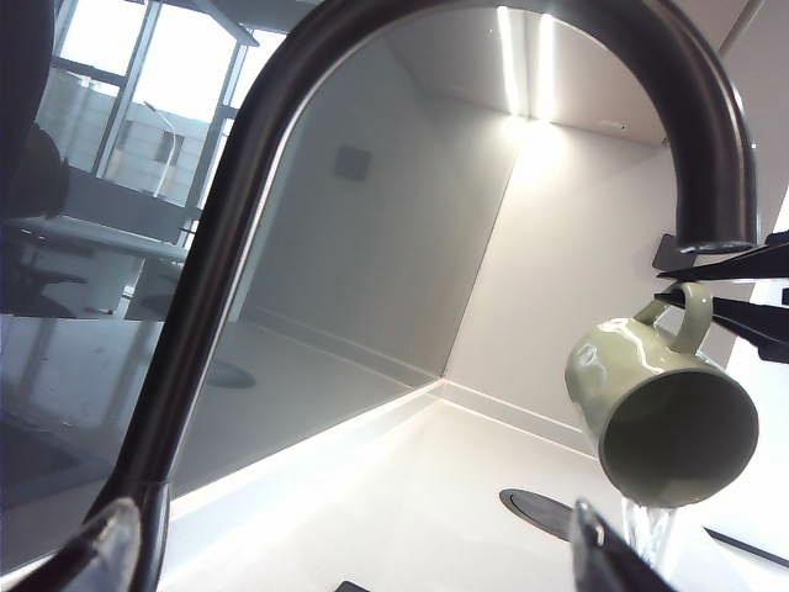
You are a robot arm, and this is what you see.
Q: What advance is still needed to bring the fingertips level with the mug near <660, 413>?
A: 226mm.
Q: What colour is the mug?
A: The mug is a pale yellowish green.
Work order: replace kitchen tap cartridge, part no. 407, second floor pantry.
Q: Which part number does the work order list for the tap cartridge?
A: Part no. 407
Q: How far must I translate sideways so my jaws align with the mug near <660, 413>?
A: Right 176mm.
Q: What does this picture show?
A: A mug is held by its handle and tipped so that water pours out, near a tall curved tap on a pale counter, with windows off to the left.
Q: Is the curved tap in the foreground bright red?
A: No, it's black.
